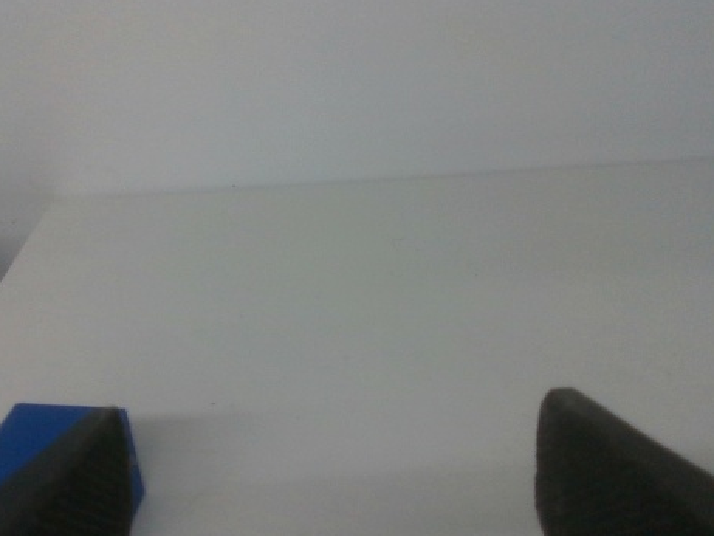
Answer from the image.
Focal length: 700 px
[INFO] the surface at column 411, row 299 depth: 0.466 m
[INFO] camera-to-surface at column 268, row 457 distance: 0.340 m
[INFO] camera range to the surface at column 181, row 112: 0.607 m
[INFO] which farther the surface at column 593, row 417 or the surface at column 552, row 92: the surface at column 552, row 92
